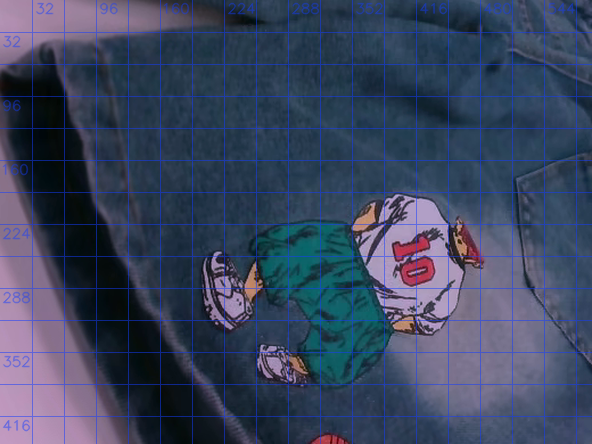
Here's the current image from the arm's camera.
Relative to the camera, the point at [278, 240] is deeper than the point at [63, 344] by 2.3 inches.
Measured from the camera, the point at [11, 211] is 7.1 inches away.
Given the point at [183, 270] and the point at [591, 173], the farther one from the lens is the point at [591, 173].
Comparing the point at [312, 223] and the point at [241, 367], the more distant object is the point at [312, 223].
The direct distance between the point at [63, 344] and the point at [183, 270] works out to 1.6 inches.
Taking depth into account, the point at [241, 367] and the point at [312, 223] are 2.6 inches apart.
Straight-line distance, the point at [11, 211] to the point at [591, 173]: 14.1 inches.
